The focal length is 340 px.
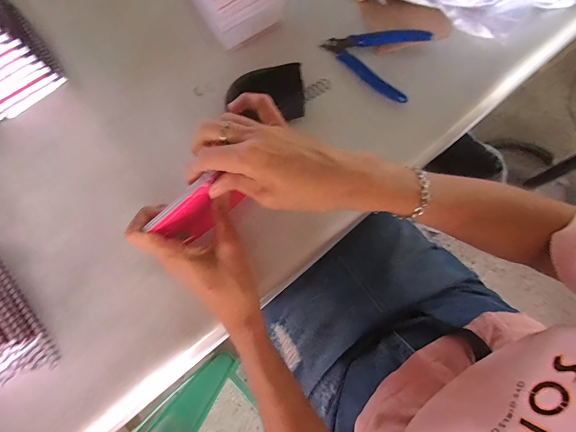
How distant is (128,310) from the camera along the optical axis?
1.129 feet

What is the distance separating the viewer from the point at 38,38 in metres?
0.420

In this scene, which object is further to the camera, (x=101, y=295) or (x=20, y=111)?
(x=20, y=111)

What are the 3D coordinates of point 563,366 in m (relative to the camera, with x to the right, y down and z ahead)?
(0.194, 0.106, 0.248)

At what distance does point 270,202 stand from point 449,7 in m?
0.325

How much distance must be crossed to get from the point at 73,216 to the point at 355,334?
1.238 ft

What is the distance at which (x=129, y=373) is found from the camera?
33.1 centimetres

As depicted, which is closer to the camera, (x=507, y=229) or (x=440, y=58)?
(x=507, y=229)

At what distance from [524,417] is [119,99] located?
496mm

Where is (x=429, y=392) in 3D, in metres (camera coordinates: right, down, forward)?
(0.142, 0.177, 0.350)

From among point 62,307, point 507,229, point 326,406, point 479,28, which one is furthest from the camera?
point 326,406

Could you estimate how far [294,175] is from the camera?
26.3 cm

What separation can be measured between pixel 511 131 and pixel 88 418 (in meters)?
1.487

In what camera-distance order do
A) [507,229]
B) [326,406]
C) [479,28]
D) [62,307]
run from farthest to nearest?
[326,406], [479,28], [62,307], [507,229]

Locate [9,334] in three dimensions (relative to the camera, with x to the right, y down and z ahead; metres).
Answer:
(-0.253, 0.108, 0.304)

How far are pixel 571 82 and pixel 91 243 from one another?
59.06 inches

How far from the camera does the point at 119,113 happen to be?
41.0 cm

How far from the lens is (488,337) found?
371 mm

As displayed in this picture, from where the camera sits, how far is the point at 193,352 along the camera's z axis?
0.340 meters

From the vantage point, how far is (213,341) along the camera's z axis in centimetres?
34.4

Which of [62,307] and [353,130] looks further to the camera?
[353,130]

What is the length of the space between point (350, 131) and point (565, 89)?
3.839 ft

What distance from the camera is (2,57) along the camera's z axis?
350mm
